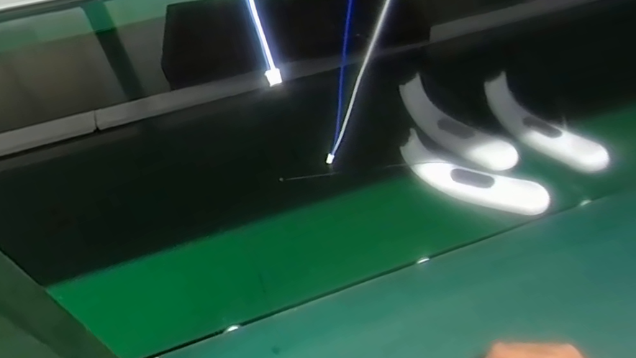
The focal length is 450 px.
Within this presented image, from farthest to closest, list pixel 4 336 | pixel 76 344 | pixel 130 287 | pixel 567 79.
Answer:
1. pixel 130 287
2. pixel 567 79
3. pixel 76 344
4. pixel 4 336

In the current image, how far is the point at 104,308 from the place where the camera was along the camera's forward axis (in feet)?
1.936

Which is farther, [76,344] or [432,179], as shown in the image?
[432,179]

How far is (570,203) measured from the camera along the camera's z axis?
678 mm

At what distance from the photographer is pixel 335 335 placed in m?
0.512

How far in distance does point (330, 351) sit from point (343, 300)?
5.9cm

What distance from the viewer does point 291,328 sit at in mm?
502

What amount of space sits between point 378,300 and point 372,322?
27 millimetres

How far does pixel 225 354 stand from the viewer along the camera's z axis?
0.495 metres

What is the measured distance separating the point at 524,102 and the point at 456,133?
0.111 m

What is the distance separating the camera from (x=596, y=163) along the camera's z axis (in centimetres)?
64.4

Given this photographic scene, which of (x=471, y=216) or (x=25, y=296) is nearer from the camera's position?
(x=25, y=296)

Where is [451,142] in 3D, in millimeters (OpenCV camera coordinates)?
(208, -57, 701)

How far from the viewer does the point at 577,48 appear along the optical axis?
472 millimetres

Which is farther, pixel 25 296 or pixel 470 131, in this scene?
pixel 470 131

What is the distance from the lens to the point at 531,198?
0.584 meters

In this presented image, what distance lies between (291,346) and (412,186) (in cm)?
27.4

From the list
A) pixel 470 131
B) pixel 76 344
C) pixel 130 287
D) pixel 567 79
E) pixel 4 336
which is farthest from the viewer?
pixel 470 131

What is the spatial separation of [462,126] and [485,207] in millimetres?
143

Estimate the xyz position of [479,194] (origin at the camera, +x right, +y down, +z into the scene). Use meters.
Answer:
(0.219, 0.021, 0.611)

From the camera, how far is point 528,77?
63.5 cm

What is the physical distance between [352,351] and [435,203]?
239 millimetres

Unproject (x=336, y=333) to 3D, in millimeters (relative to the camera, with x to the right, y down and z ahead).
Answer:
(21, 176, 512)
